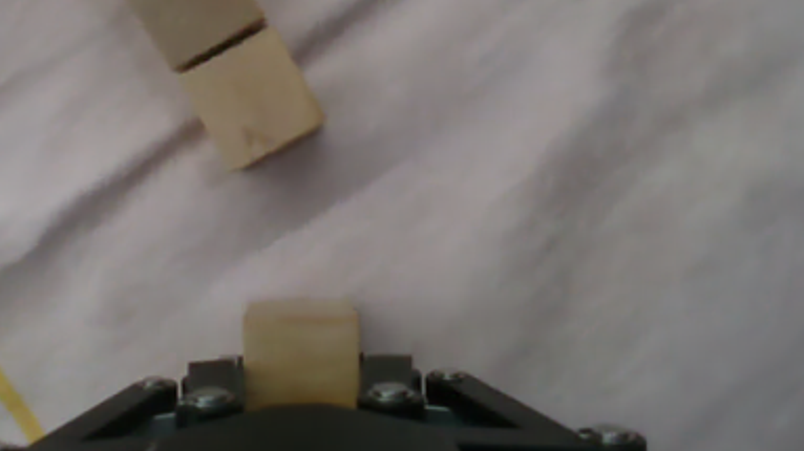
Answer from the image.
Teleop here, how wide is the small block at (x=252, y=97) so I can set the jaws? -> Roughly 29 mm.
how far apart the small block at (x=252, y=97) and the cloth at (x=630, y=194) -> Roughly 119 mm.
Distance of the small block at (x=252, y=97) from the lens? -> Roughly 255 mm.
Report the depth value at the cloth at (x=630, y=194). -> Roughly 285 mm.
